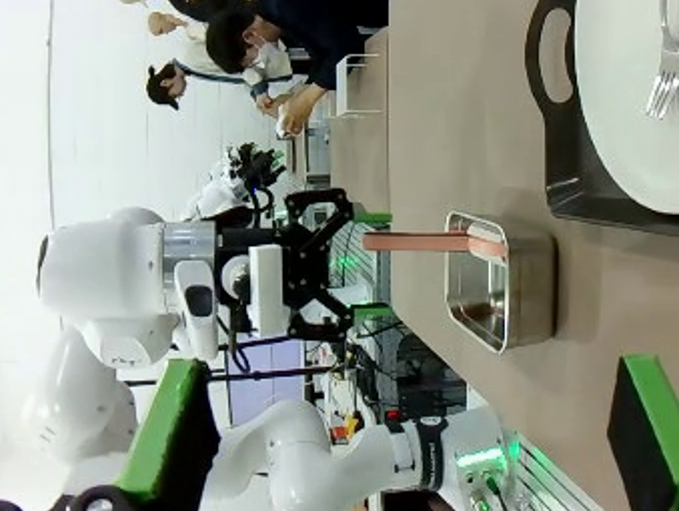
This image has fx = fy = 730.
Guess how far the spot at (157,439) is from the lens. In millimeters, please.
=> Somewhere near 124mm.
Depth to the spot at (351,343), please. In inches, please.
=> 95.9in, roughly.
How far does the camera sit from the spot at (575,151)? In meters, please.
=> It's 0.605m away.
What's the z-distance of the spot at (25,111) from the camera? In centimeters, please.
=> It's 407.1cm away.
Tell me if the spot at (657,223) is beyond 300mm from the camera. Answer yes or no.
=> Yes.
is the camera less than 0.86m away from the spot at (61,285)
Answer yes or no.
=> Yes.
